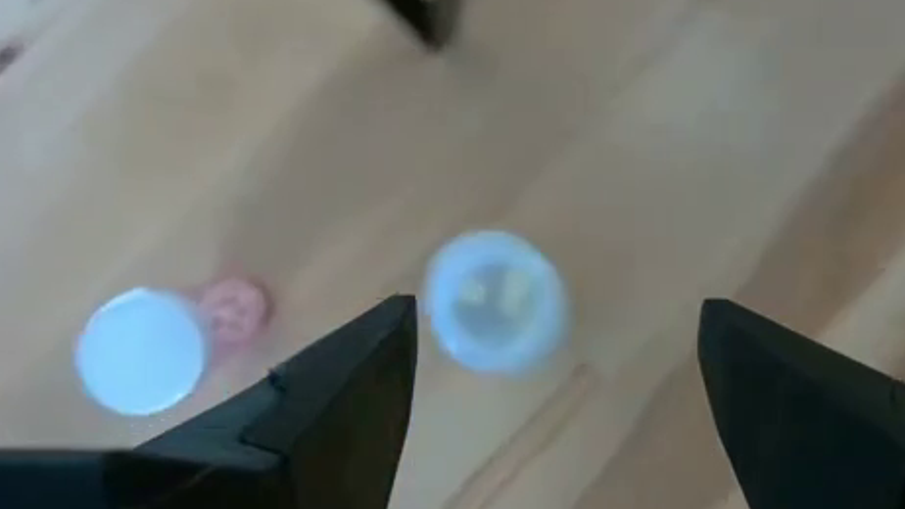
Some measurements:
How far off are the gripper fingertips from the pink bottle at (x=147, y=347)?
a: 3.7 inches
b: 2.1 inches
a: 3.7 inches

